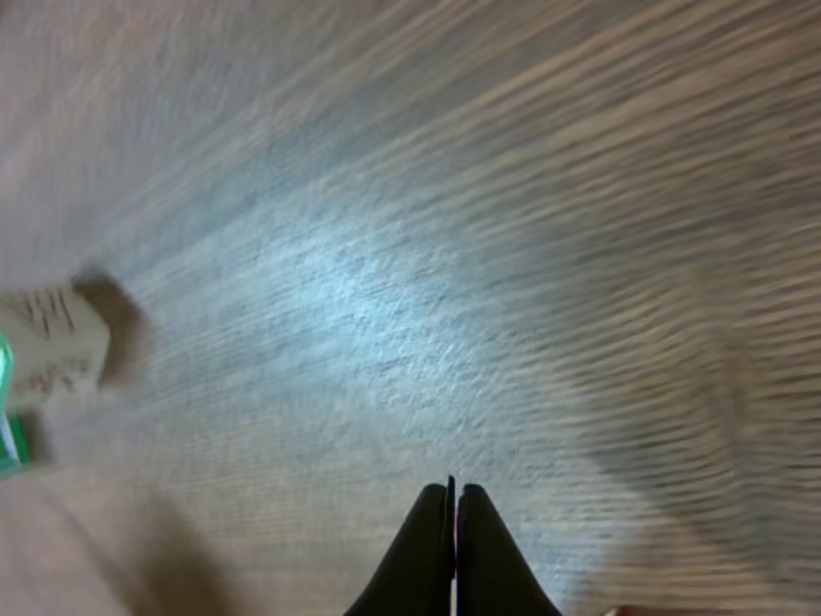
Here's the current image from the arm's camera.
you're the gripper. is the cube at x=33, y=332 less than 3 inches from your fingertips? nope
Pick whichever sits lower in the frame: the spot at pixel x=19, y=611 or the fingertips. the spot at pixel x=19, y=611
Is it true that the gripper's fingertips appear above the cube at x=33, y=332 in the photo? nope
